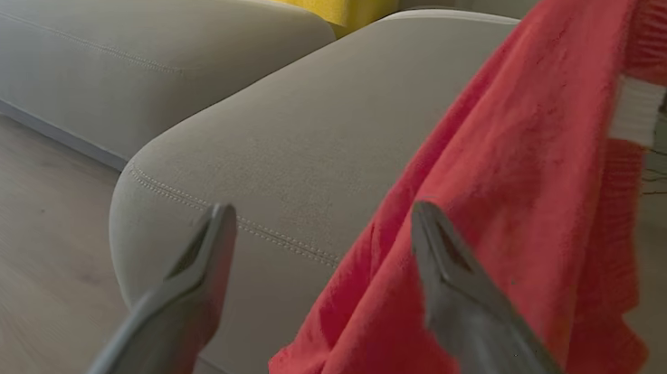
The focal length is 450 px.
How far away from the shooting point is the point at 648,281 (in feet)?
2.993

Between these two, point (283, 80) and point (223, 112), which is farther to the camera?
point (283, 80)

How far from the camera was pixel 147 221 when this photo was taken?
510 millimetres

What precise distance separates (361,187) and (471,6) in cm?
111.4

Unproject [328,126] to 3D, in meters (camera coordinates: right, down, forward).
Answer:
(-0.008, -0.078, 0.563)

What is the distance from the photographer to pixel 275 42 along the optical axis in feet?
3.087

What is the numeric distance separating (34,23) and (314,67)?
654 mm

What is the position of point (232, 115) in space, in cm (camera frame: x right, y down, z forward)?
(-13.5, -9.6, 58.7)

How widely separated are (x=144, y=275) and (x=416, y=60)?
1.784 feet

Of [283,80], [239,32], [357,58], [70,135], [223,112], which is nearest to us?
[223,112]

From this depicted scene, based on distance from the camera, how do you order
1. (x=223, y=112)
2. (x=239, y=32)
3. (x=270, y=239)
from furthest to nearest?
1. (x=239, y=32)
2. (x=223, y=112)
3. (x=270, y=239)

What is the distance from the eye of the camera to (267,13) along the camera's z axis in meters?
1.005

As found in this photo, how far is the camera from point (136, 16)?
2.937 ft

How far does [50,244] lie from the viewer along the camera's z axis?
857 millimetres

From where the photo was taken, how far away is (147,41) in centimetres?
82.4

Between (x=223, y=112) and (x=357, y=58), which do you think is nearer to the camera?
(x=223, y=112)

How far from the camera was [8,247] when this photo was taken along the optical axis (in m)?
0.842

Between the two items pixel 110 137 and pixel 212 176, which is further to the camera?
pixel 110 137

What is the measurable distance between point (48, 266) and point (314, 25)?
0.761m

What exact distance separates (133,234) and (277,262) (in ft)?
0.663

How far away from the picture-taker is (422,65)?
2.460 feet

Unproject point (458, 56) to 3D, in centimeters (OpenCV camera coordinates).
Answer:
(22.8, -24.1, 80.3)

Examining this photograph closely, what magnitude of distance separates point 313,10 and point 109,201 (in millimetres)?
688
